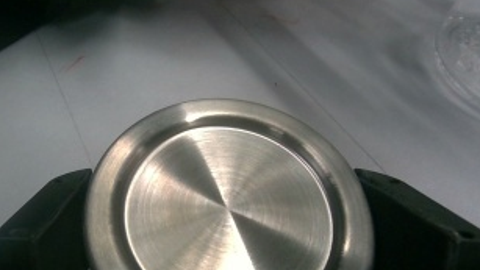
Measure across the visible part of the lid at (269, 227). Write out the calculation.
Real size ≈ 6.5 cm
Opposite edges: (86, 227), (371, 227)
Size in the image = 371 - 86 = 285 px
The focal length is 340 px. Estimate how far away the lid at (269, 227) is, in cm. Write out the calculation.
Distance = focal length · real size / size in the image = 340 · 6.5 / 285 = 7.8 cm
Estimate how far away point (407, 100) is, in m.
0.14
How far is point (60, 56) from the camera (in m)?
0.15
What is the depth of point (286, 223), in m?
0.08
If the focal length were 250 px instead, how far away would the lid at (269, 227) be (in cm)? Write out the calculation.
Distance = focal length · real size / size in the image = 250 · 6.5 / 285 = 5.7 cm
